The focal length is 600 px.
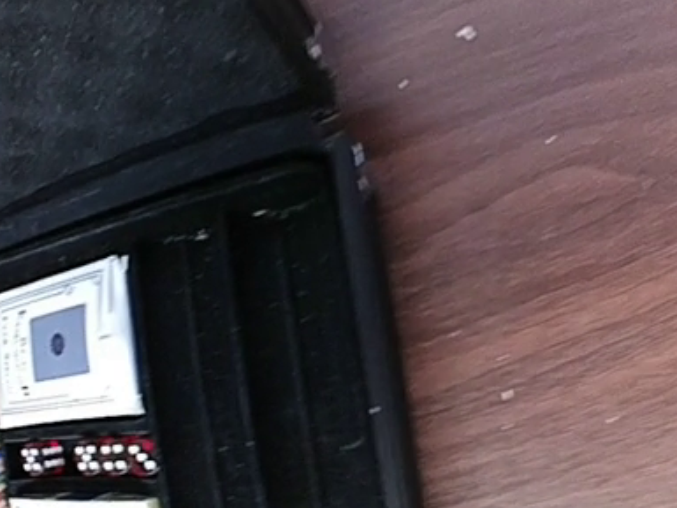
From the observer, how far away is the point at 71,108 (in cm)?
19.6

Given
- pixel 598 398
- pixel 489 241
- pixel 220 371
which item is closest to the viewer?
pixel 598 398

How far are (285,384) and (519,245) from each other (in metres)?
0.10

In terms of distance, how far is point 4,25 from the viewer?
0.16 meters

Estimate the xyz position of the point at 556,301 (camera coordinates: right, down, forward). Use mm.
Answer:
(74, 16, 194)

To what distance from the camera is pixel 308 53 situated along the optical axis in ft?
0.58

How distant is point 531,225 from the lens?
20.1 centimetres

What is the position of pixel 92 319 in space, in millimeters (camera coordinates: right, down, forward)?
(-98, 25, 224)

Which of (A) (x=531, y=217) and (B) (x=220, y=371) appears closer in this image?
(A) (x=531, y=217)

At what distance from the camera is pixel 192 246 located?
23.7cm

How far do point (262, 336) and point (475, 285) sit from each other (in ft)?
0.26

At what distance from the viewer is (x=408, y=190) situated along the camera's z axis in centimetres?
21.8

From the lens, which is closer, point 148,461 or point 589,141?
point 589,141

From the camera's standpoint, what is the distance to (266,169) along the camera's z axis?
0.19 meters

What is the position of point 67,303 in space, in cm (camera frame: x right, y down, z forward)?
(-11.3, 1.9, 23.1)

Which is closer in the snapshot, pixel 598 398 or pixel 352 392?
pixel 598 398

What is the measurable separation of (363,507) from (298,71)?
0.489ft

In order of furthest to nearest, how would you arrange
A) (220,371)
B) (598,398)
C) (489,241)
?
(220,371), (489,241), (598,398)

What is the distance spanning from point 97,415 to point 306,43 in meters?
0.16

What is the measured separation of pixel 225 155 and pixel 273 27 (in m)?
0.05

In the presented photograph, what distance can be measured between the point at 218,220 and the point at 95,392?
8.5 cm

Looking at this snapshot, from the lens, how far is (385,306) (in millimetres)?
199

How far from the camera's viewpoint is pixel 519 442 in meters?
0.19
